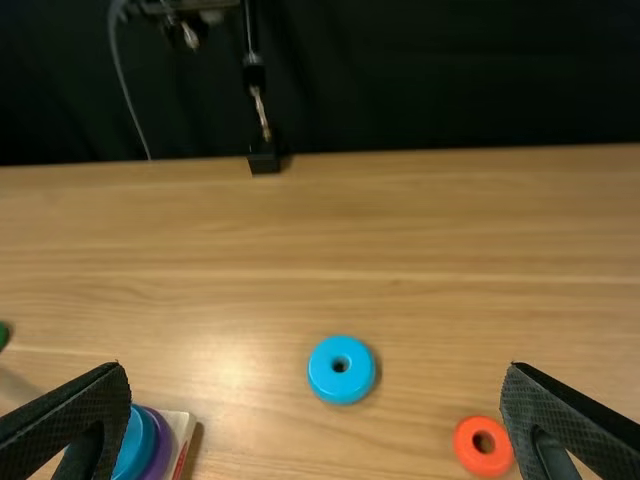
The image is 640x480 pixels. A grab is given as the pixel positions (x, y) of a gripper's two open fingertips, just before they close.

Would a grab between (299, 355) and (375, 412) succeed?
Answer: Yes

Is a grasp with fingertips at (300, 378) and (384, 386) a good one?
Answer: Yes

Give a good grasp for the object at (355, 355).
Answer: [[298, 382], [385, 364]]

